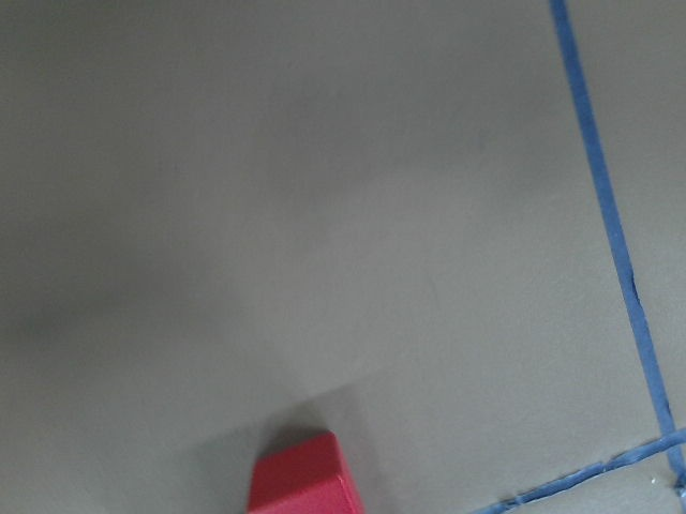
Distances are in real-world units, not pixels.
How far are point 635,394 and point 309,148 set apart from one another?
246 millimetres

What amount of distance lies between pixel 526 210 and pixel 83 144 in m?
0.248

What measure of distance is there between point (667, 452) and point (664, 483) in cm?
2.0

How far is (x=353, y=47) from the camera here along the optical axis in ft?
0.897

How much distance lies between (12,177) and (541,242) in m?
0.294

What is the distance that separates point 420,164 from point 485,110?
48 mm

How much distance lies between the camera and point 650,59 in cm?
29.1

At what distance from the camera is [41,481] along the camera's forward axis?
272mm

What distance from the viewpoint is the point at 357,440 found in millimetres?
289

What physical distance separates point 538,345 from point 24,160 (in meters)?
0.304

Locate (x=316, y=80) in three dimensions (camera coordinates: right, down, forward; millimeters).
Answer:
(-15, -98, 273)

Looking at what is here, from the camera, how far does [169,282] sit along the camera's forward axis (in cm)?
27.2

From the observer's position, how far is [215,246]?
0.898 feet

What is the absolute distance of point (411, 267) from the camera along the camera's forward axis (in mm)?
285

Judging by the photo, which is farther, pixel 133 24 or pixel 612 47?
pixel 612 47

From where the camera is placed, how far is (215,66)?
0.268 metres

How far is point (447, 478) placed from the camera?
11.64 inches

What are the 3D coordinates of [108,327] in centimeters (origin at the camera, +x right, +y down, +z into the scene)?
(-12.7, 3.7, 27.1)

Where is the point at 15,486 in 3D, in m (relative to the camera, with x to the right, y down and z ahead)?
(-0.180, 0.124, 0.271)

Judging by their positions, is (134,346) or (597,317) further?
(597,317)

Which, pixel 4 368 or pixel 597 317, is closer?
pixel 4 368
